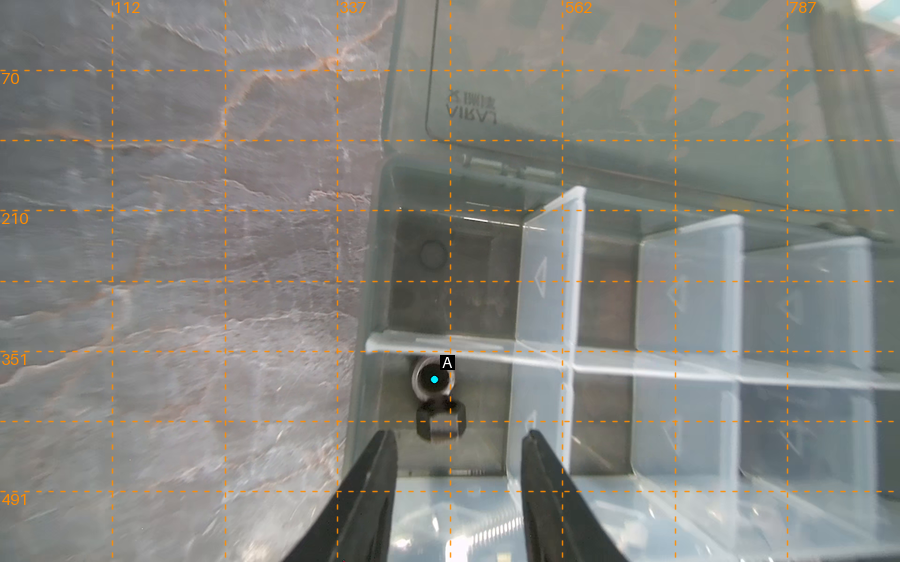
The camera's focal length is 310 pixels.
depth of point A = 6.0 inches
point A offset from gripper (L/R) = 0.4 inches left
